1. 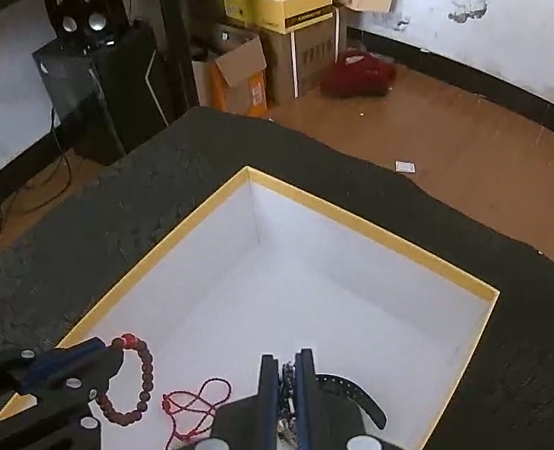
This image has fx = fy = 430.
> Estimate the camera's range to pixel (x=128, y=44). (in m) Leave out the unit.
0.966
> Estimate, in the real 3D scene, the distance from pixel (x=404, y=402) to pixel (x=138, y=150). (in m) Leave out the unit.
0.485
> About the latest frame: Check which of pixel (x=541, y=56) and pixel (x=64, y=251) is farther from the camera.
pixel (x=541, y=56)
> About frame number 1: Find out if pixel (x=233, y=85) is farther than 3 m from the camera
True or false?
False
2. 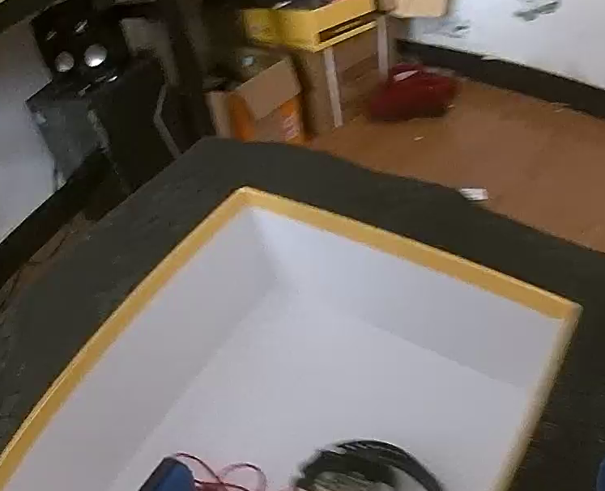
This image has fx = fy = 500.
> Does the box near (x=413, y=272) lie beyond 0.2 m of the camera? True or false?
True
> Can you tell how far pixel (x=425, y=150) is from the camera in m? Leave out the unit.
1.321
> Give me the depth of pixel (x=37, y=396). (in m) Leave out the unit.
0.404
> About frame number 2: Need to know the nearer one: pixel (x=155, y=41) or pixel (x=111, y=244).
pixel (x=111, y=244)
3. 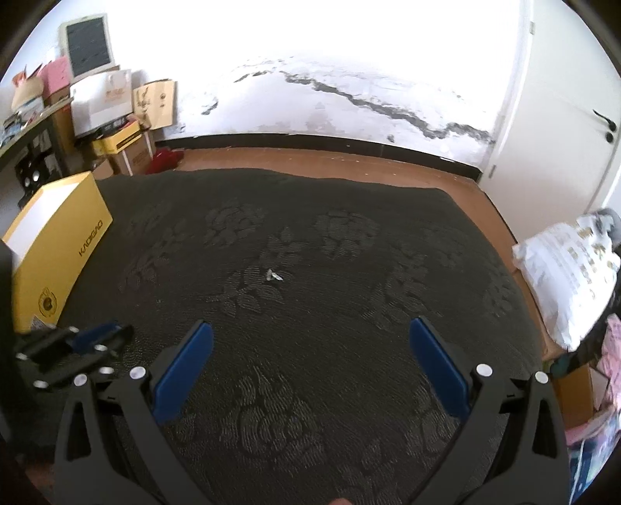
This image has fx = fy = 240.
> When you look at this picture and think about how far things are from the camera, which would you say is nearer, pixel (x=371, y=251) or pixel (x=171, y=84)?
pixel (x=371, y=251)
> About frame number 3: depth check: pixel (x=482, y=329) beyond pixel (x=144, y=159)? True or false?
False
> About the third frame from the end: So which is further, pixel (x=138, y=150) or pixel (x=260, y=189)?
pixel (x=138, y=150)
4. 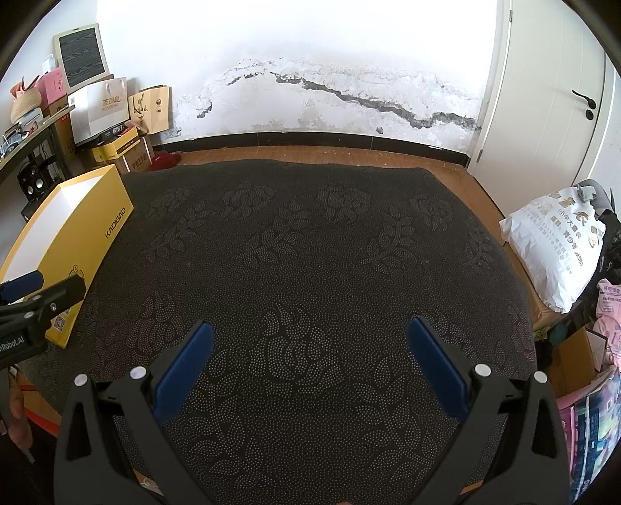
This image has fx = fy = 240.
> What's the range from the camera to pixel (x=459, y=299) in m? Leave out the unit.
0.266
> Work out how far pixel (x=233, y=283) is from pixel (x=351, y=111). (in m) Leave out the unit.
1.501
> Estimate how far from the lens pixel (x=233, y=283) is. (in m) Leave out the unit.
0.279
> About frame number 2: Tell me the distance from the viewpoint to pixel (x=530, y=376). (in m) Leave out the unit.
0.296
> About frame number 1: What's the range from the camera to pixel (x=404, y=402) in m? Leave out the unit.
0.329
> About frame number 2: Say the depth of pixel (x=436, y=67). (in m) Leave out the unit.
1.631
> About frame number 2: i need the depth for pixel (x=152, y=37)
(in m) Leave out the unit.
1.123
